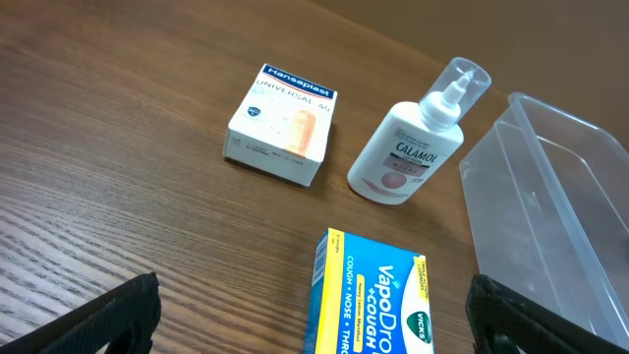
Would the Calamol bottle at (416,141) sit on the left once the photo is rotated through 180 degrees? yes
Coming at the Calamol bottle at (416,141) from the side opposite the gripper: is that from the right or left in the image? right
